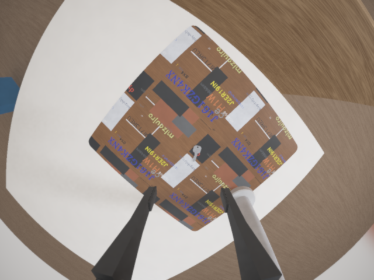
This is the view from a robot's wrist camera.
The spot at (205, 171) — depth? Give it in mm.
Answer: roughly 443 millimetres
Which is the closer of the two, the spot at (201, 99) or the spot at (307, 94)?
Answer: the spot at (201, 99)
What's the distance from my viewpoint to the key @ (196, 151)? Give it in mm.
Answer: roughly 425 millimetres
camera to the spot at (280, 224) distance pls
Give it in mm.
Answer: roughly 1510 millimetres
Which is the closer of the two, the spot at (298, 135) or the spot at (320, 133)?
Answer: the spot at (298, 135)
